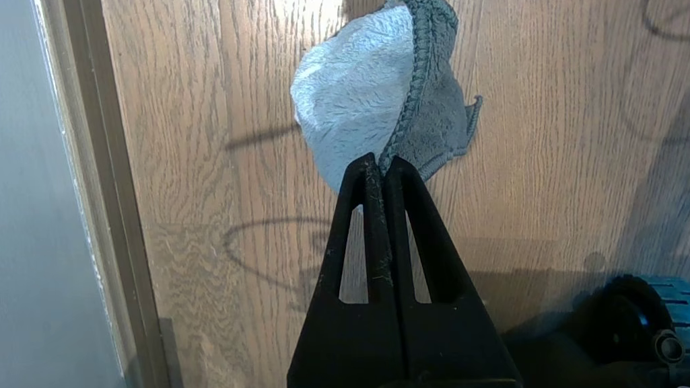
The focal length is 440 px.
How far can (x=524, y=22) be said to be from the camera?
0.436 meters

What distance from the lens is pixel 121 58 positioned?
466 millimetres

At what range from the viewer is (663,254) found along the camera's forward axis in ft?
1.776

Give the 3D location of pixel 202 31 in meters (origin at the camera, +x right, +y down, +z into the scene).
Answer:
(-0.147, -0.168, 0.451)

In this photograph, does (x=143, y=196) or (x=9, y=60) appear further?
(x=143, y=196)

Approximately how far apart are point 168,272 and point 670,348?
1.859 feet

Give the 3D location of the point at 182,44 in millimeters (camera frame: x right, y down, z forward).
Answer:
(-170, -157, 458)

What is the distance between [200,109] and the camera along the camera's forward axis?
1.602 ft

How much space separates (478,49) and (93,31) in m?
0.389

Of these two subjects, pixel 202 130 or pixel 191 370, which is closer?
pixel 202 130

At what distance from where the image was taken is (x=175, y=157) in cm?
51.5

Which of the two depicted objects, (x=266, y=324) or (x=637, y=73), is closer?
(x=637, y=73)

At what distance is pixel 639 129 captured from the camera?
47.7 centimetres

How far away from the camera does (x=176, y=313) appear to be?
0.623m

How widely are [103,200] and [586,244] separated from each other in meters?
0.569

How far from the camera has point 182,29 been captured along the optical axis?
451 millimetres

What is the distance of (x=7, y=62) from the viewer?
356 mm

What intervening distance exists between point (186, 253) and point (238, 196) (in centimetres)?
11.7

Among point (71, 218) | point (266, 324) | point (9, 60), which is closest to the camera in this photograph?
point (9, 60)

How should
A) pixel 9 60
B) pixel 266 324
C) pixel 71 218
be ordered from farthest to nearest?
pixel 266 324 > pixel 71 218 > pixel 9 60

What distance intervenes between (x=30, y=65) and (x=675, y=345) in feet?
2.047

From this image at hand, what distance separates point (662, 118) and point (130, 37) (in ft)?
1.880

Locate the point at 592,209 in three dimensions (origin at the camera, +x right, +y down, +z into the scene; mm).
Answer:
(293, 18, 521)
